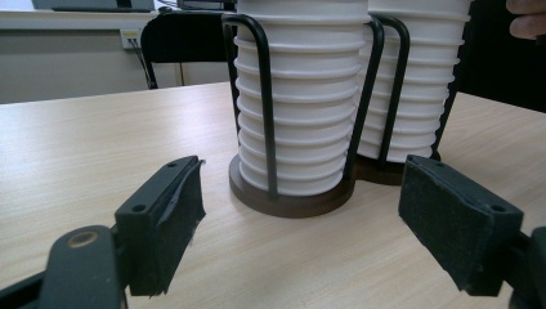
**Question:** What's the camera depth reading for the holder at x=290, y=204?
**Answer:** 7.7 in

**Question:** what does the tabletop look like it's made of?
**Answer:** It looks like light wood or a wood-grain laminate.

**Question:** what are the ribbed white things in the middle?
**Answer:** Stacks of white cups

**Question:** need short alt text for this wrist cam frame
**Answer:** Open gripper facing cup stacks on a table

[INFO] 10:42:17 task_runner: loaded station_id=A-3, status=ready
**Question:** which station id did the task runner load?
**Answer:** The task runner loaded station A-3.

